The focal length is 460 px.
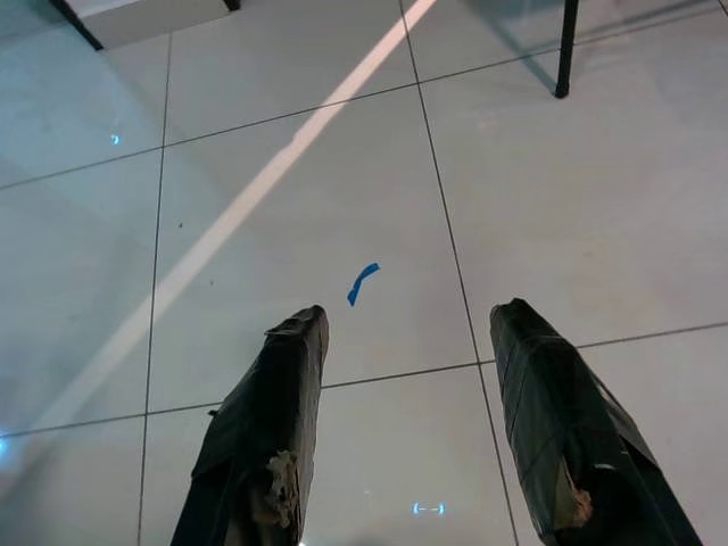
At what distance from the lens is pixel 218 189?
85.6cm

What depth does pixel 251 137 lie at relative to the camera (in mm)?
878

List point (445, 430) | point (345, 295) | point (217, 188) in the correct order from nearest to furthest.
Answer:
point (445, 430), point (345, 295), point (217, 188)

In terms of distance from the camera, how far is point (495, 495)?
595mm

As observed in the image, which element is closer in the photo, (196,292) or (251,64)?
(196,292)

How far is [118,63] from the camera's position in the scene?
1.016 meters

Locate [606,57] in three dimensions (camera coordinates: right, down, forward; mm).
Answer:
(429, -385, 812)

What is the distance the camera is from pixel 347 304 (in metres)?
0.729

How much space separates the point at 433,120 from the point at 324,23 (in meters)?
0.335

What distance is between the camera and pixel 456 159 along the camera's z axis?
78.7 cm

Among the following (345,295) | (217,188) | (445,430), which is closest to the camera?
(445,430)

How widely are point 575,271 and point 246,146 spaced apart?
2.030 ft

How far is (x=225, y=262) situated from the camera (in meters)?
0.805

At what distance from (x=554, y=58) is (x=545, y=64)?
1.9cm

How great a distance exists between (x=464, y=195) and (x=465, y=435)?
375 mm

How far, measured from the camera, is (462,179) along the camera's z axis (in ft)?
2.532

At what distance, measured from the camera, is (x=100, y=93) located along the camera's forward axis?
0.995 metres

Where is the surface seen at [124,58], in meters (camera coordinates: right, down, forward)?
(-0.540, -0.481, 1.018)

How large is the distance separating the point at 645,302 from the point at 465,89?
1.536ft

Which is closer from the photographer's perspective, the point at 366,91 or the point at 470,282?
the point at 470,282

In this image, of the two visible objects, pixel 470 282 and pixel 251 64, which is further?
pixel 251 64

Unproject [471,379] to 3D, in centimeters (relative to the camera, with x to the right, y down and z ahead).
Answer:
(14.9, 15.0, 64.9)

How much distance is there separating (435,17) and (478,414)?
74.2 centimetres
